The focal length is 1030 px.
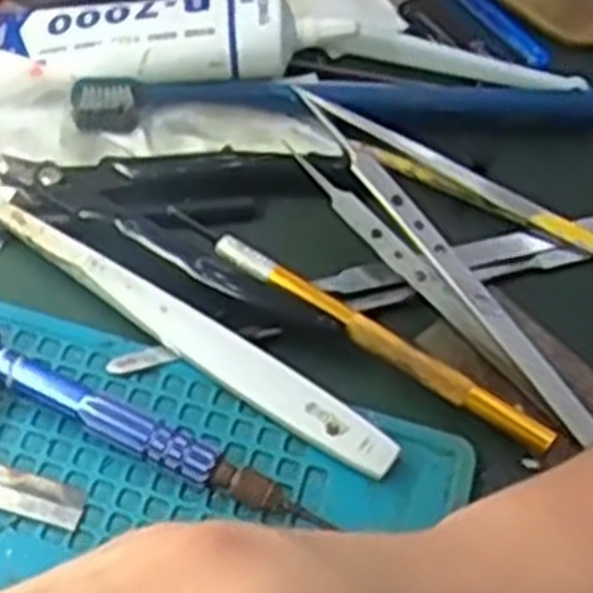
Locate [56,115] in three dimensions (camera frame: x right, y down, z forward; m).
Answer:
(-0.085, -0.064, 0.364)

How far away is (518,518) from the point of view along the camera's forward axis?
0.684ft

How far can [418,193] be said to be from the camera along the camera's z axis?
14.80 inches

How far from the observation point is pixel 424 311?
0.332 metres

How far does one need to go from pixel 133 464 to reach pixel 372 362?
0.259 ft

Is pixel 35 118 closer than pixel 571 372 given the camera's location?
No

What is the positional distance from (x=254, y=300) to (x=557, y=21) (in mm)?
188

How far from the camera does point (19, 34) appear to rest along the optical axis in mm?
369

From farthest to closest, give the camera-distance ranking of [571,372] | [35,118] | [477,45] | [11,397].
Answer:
[477,45], [35,118], [571,372], [11,397]

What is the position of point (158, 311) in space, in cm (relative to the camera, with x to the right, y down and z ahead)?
(-4.2, 0.5, 30.9)

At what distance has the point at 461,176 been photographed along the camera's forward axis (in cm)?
36.4

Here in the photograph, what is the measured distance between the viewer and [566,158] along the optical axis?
383 mm

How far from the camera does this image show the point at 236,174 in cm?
35.2

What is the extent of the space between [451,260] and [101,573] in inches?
7.93

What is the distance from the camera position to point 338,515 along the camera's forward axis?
0.946ft

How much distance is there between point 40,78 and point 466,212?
15.4 centimetres

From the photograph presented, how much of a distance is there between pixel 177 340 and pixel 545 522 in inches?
5.31

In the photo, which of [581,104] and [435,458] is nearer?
[435,458]

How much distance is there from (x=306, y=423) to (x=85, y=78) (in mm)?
150

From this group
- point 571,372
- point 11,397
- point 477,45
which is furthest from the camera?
point 477,45

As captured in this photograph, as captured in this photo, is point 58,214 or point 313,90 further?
point 313,90

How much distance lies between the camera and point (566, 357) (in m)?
0.328

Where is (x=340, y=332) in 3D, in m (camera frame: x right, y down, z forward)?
(0.013, 0.011, 0.316)
